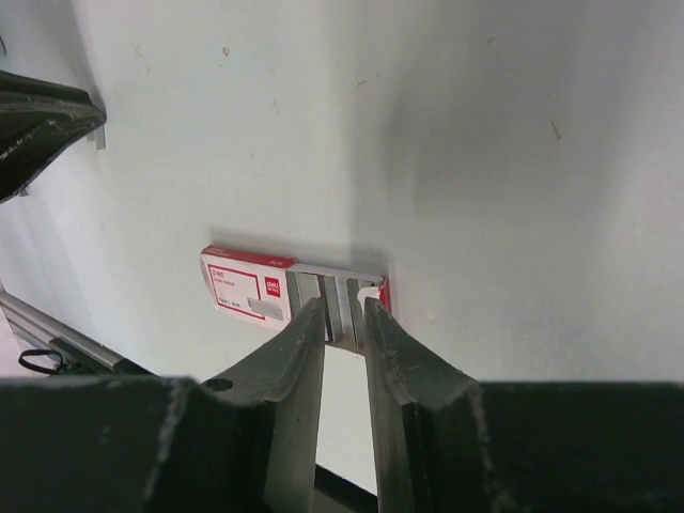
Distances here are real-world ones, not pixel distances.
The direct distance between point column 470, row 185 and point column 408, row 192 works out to 2.4 cm.
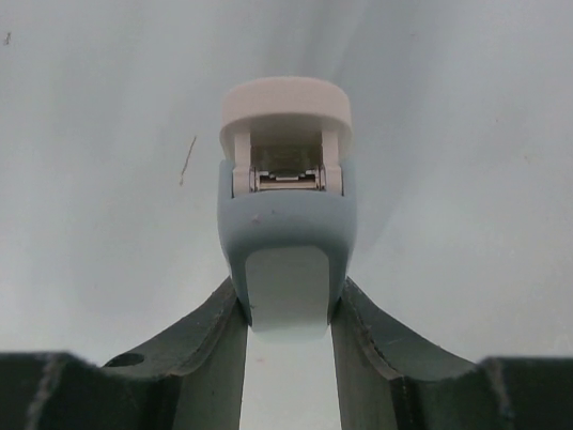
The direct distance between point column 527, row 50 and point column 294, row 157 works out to 11.0 cm.
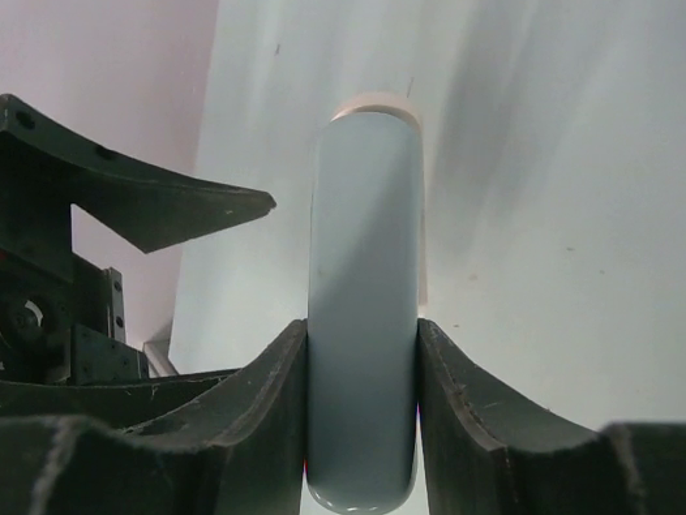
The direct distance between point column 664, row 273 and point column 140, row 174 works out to 22.0 cm.
